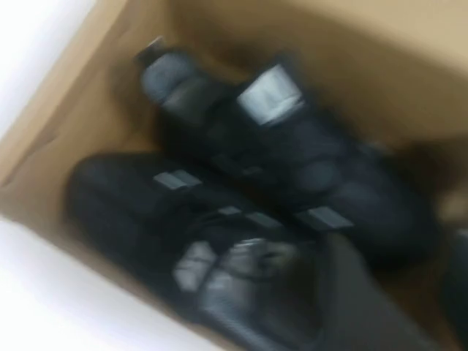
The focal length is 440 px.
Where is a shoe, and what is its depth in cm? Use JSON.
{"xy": [260, 131], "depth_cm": 31.7}
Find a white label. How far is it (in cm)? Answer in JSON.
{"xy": [273, 94], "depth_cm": 30.3}
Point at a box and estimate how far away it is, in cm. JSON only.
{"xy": [384, 60], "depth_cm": 29.9}
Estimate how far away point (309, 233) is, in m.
0.342
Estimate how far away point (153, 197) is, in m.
0.334
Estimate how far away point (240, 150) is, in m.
0.334
